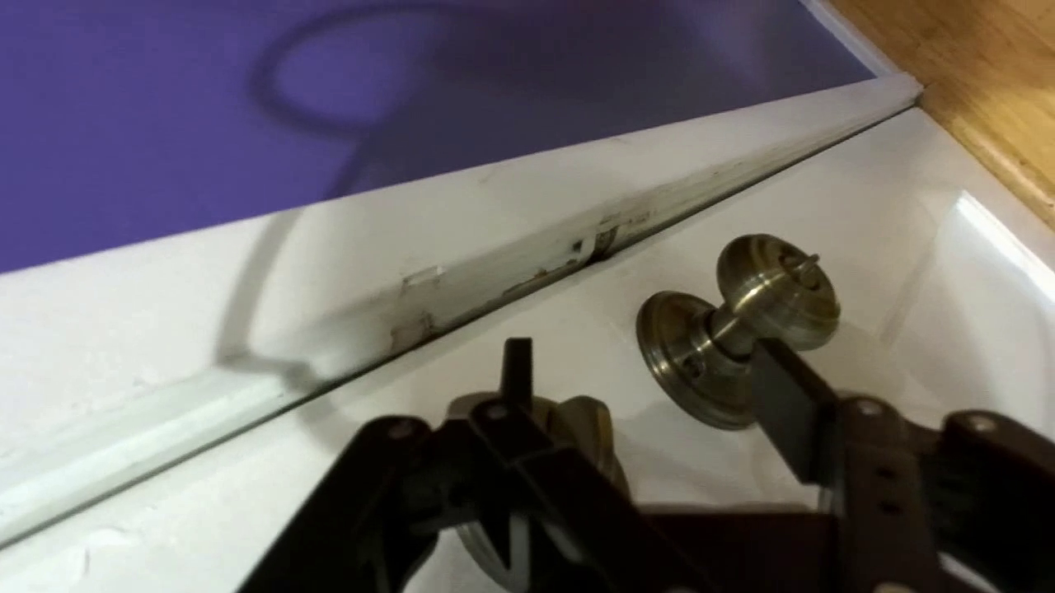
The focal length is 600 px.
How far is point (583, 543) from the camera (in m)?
0.08
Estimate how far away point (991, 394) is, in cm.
42.0
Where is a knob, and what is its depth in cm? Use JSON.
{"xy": [697, 336], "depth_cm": 25.1}
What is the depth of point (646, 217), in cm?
30.7
